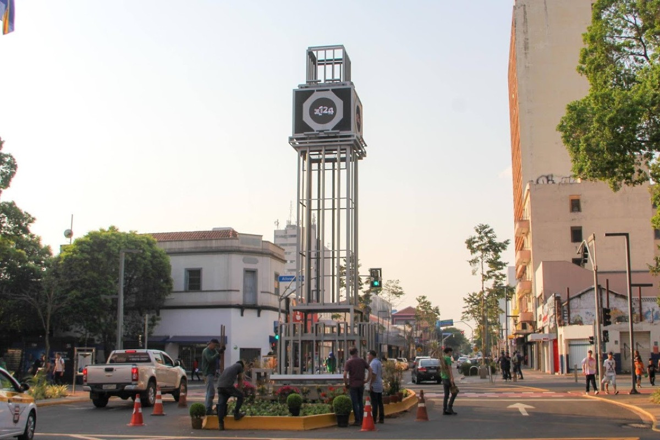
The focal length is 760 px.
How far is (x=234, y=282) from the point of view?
50625 millimetres

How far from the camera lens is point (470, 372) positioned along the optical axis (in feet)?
171

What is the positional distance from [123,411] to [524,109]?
56.5m

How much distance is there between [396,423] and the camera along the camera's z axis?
17.0 m

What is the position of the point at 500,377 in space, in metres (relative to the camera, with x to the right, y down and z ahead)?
(10.88, 10.04, 48.62)

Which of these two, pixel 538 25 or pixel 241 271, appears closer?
pixel 241 271

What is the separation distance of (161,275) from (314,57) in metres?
28.9

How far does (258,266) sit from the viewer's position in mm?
51562

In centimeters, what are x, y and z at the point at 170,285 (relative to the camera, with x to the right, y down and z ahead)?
(-1042, 430, 4978)

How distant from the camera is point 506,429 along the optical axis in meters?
15.7

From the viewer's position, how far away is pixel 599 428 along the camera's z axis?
15.7 m

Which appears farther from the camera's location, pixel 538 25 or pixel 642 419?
pixel 538 25

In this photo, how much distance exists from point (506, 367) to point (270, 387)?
24164mm

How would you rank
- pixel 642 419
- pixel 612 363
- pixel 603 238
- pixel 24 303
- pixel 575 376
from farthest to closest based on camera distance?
pixel 603 238 > pixel 24 303 > pixel 575 376 > pixel 612 363 > pixel 642 419

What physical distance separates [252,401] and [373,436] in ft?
16.1

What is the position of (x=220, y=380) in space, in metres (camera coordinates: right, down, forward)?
(-2.27, 3.33, 15.76)

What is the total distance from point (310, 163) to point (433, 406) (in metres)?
8.23

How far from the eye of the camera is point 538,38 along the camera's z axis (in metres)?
70.3

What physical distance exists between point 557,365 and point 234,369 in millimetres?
43319

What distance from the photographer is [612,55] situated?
22375 millimetres

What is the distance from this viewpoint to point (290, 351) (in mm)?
21781

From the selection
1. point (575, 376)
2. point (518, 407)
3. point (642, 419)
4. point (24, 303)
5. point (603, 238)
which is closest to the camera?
point (642, 419)

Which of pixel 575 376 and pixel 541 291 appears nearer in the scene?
pixel 575 376
